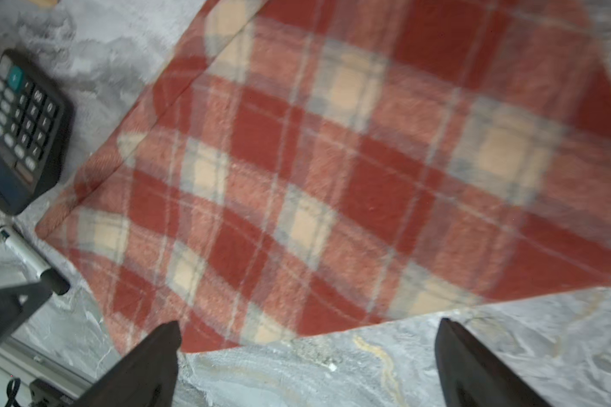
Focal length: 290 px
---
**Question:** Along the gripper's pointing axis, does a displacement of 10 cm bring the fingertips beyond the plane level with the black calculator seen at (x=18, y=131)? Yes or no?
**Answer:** No

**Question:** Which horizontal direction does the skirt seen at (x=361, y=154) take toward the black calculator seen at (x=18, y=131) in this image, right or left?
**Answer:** Left

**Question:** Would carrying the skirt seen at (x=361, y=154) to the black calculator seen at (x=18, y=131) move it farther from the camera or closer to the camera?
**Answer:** Farther

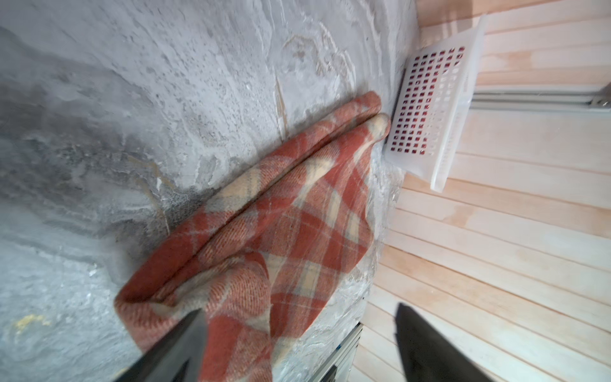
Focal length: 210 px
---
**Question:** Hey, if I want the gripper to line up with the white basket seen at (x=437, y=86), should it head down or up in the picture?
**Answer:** Up

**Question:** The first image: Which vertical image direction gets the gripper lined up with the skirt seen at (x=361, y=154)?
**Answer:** Up

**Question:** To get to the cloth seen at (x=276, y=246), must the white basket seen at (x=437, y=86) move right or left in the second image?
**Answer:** Left

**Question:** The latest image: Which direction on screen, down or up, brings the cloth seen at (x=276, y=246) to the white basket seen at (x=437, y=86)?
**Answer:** Up

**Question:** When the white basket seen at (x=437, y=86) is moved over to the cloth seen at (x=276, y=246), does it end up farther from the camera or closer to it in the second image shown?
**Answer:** Closer

